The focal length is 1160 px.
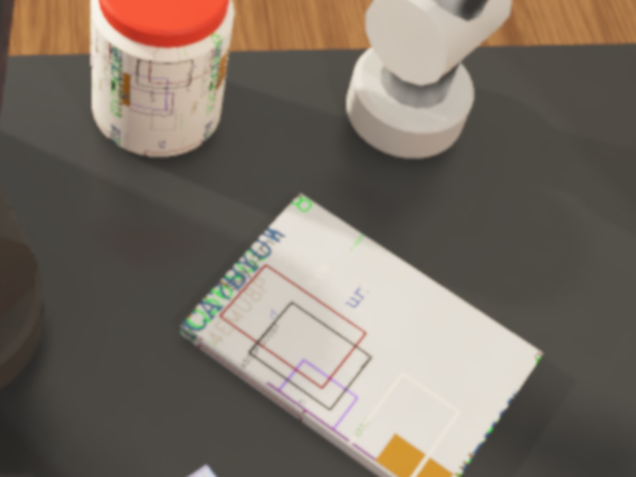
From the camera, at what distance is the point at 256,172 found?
759mm

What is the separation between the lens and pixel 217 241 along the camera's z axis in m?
0.725

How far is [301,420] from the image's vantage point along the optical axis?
667 mm

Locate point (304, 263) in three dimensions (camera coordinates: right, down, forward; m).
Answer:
(-0.008, 0.015, 0.713)

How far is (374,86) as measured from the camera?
76.7cm

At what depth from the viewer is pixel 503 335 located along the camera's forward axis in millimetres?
707

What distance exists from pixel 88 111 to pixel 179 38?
0.129 m

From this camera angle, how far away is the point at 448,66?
70.0 centimetres

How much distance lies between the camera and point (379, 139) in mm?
772

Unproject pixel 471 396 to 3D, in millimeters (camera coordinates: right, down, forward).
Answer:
(89, 92, 681)

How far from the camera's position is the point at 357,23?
197.6cm

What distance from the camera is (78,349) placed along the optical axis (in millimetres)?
670

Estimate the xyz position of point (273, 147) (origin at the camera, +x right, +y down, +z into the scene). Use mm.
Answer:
(-30, -60, 772)
